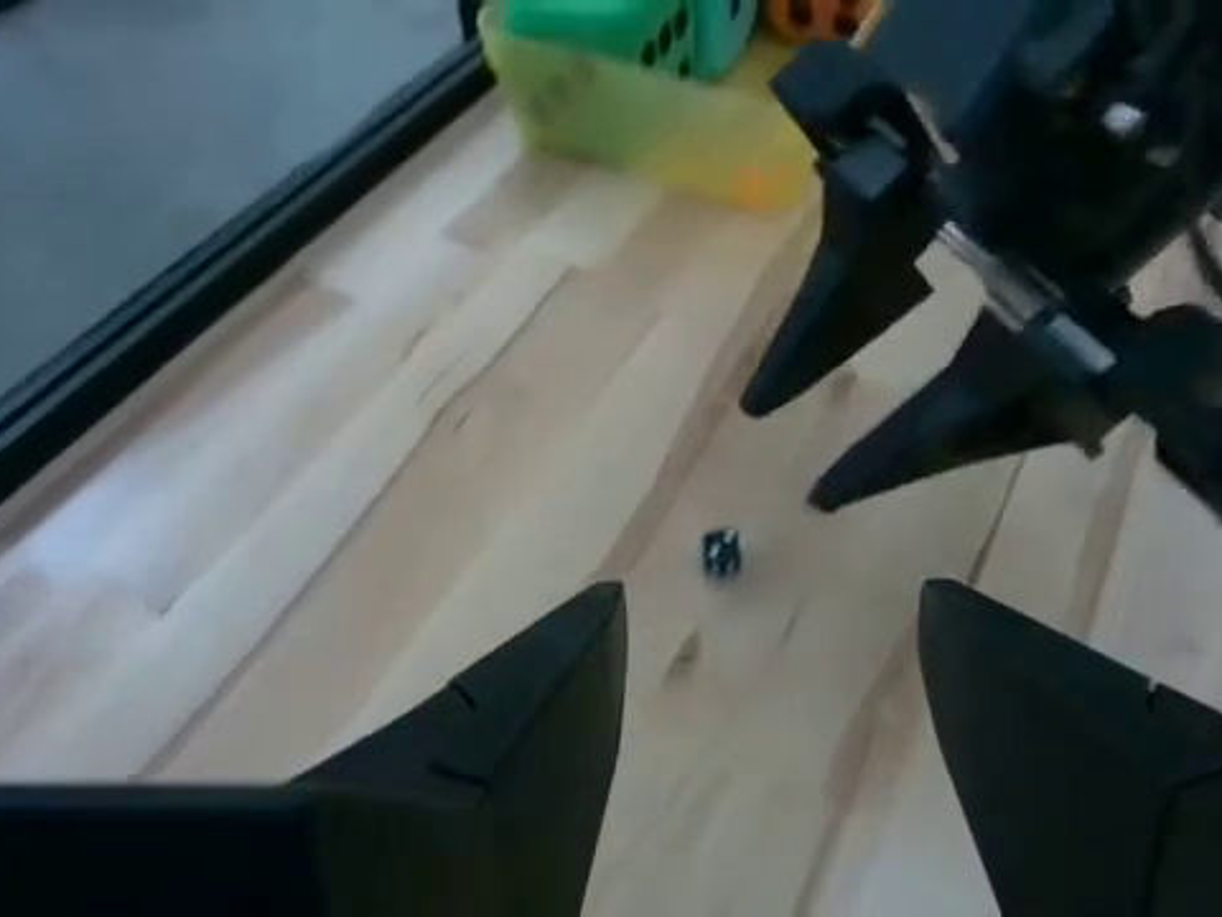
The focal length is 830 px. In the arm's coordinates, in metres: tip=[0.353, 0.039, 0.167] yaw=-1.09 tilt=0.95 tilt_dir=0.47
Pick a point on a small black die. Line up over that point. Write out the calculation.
Small black die: pixel (724, 543)
Spot straight below the gripper: (733, 855)
Offset right in the image ≈ -0.002 m
Offset up in the image ≈ 0.108 m
Image right, in the arm's axes = (cos(yaw), sin(yaw)) = (cos(-1.09), sin(-1.09)) = (0.462, -0.887)
Image up, in the arm's axes = (-sin(yaw), cos(yaw)) = (0.887, 0.462)
Move = offset right × image right + offset up × image up = -0.002 × (0.462, -0.887) + 0.108 × (0.887, 0.462) = (0.095, 0.052) m
Goal = tip + move = (0.353, 0.039) + (0.095, 0.052) = (0.448, 0.091) m
Length of the move = √(0.095² + 0.052²) = 0.108 m
Lined up before the move (within 0.02 m)? 0.108 ≥ 0.02, so no
